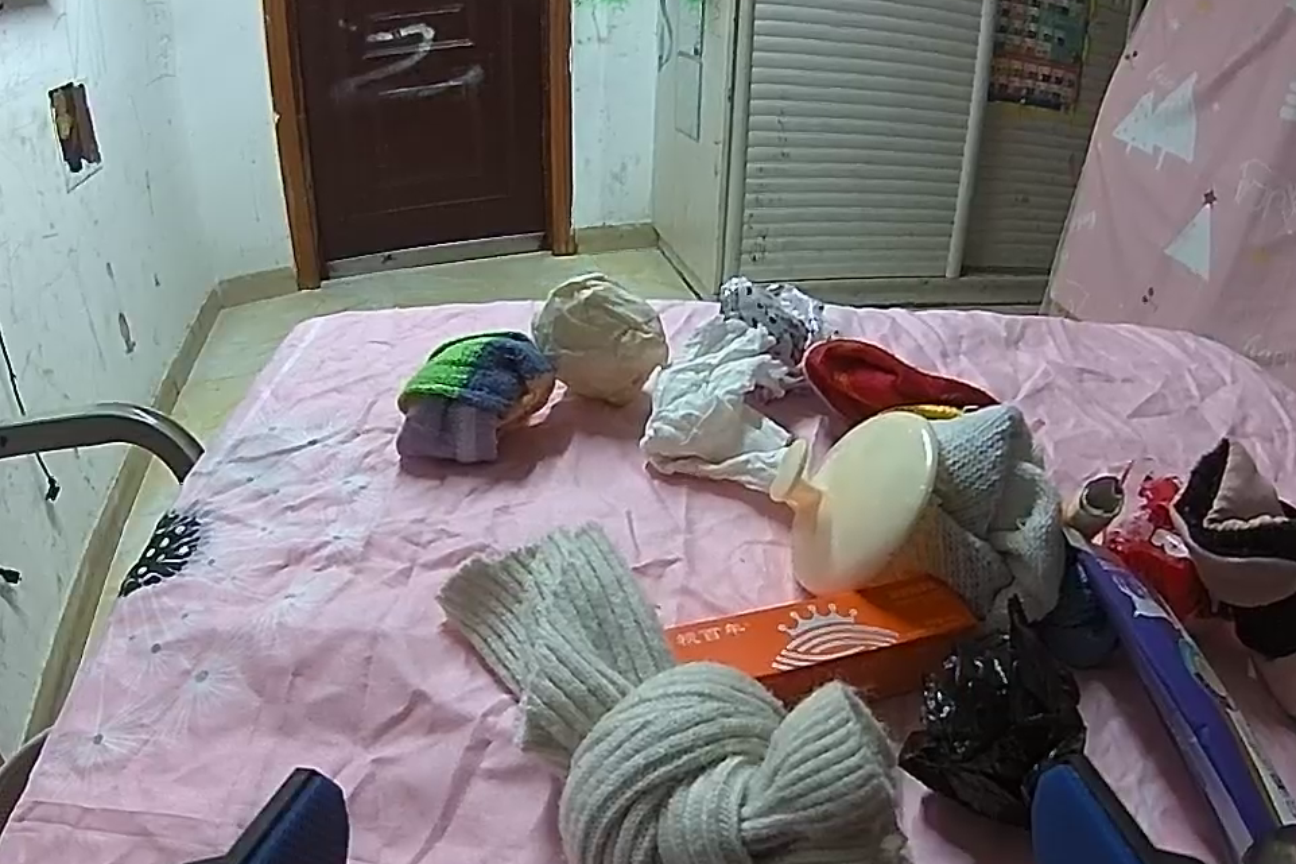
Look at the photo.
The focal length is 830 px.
1. Suppose a robot must pull the red wrapper, not push it, so it lines up with the image centre. Which side of the red wrapper should the gripper hold, left or right?
left
2. After a pan to centre the red wrapper that stops halfway, on which side of centre does the red wrapper remain, right or left?
right
